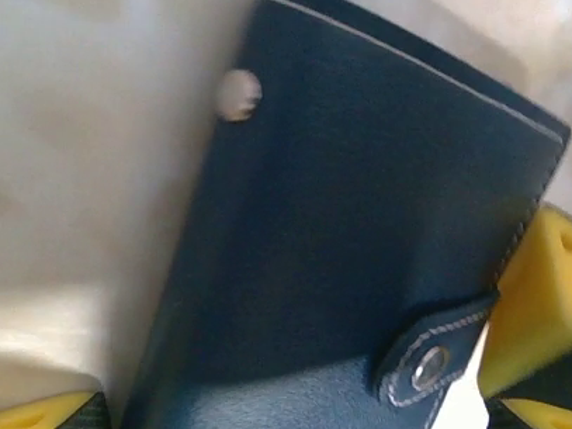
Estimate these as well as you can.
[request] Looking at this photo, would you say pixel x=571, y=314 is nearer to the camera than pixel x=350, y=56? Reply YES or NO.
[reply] NO
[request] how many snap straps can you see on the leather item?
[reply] there's just one snap strap in view.
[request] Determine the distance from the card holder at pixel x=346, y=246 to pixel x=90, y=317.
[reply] approx. 0.041 meters
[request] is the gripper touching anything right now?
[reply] the yellow finger on the right looks to be up against the edge of the leather item, but it's hard to tell if it's really touching or gripping it.
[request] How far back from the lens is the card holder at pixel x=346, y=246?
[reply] approx. 0.085 meters
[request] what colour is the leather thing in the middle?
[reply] it's dark blue.
